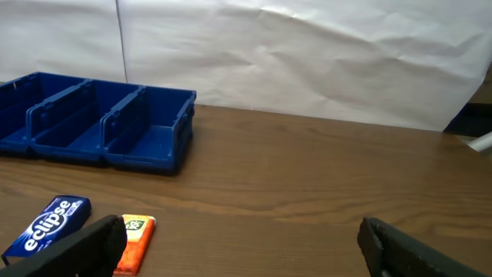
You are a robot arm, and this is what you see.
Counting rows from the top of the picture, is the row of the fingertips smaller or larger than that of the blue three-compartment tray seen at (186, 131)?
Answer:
The row number is larger for the fingertips.
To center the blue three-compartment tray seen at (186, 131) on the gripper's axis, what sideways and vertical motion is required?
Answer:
Go 101 millimeters to the left and 108 millimeters down.
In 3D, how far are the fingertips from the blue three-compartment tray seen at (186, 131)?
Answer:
Something like 332 millimeters.
